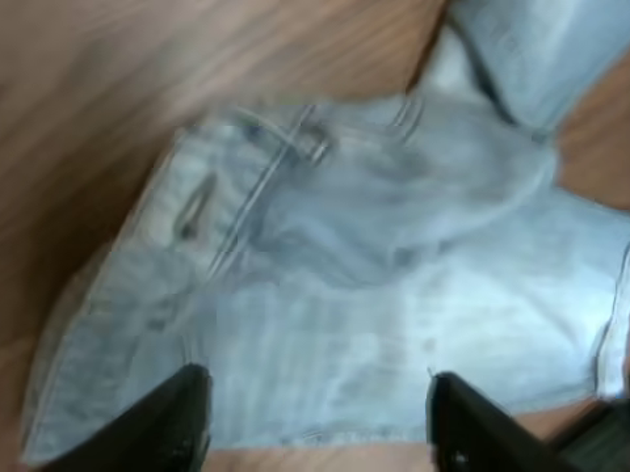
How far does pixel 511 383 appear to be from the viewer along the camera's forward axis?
394 mm

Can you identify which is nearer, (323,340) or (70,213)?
(70,213)

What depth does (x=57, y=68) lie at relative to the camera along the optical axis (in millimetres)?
224

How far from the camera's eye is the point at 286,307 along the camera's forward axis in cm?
29.8

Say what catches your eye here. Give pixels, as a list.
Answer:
- shorts [360,262]

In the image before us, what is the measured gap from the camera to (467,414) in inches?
2.88

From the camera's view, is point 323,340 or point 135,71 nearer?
point 135,71

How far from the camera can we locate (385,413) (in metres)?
0.356

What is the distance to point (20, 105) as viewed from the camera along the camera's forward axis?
22.2 centimetres

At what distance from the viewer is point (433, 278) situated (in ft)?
1.105

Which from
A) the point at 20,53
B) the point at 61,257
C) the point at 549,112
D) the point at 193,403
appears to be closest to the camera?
the point at 193,403

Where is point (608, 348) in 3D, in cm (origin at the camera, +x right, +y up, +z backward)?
(30.3, -11.6, -42.9)

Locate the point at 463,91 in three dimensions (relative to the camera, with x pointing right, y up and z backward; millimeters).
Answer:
(100, 97, -284)

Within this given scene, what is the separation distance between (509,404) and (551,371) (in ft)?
0.178

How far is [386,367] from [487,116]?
20.6 centimetres

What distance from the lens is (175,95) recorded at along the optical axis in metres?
0.245

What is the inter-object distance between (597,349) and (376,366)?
25.4 centimetres

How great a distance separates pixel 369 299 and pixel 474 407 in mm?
248
